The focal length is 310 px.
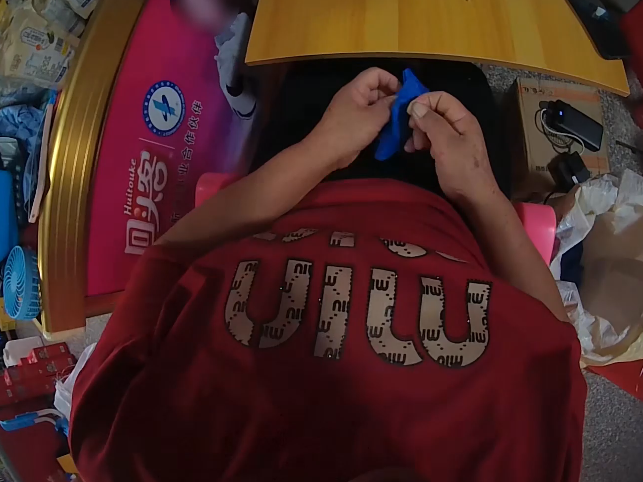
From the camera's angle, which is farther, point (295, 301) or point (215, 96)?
point (215, 96)

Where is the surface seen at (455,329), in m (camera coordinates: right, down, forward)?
(0.076, 0.052, 0.157)

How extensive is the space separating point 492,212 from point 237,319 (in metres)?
0.23

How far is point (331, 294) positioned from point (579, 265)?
813 millimetres

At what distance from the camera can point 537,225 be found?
0.932 feet

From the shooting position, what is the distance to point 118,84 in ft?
1.01

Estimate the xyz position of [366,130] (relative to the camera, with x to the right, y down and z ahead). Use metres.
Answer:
(0.041, -0.100, 0.263)

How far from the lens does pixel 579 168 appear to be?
1.635 ft

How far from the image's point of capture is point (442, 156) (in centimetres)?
23.9

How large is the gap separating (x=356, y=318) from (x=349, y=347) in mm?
17

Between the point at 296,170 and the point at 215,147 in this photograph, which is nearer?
the point at 296,170

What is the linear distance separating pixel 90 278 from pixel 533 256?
1.741ft

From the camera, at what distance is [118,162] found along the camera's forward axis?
349mm

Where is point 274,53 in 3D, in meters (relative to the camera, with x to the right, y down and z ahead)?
(-0.067, -0.271, 0.378)

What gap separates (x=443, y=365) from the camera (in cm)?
14.9

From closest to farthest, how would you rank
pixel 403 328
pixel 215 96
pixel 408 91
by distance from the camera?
pixel 403 328
pixel 408 91
pixel 215 96

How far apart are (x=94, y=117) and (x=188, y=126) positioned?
7.93 inches

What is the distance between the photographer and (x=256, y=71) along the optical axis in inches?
23.43

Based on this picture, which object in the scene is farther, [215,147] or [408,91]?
[215,147]

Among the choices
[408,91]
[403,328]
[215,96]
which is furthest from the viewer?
[215,96]

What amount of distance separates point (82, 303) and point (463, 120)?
19.58 inches

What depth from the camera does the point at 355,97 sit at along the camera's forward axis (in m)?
0.26

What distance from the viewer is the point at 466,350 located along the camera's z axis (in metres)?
0.15
